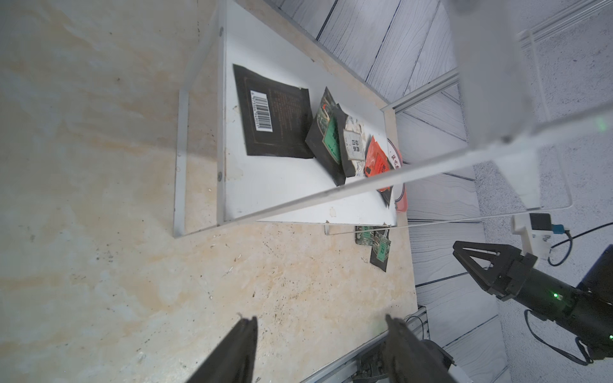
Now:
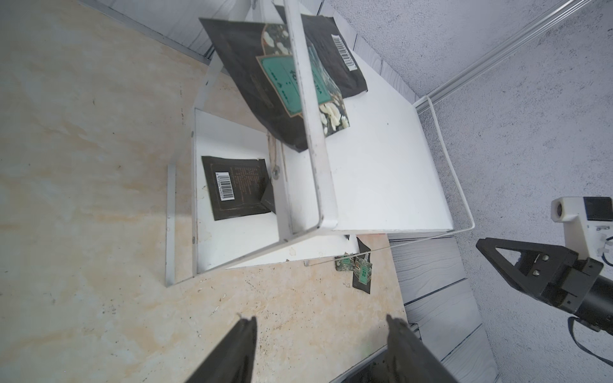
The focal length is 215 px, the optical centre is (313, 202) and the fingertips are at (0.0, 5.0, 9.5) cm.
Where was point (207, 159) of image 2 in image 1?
[240, 70]
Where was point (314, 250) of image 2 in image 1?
[352, 212]
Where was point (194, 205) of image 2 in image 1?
[222, 129]
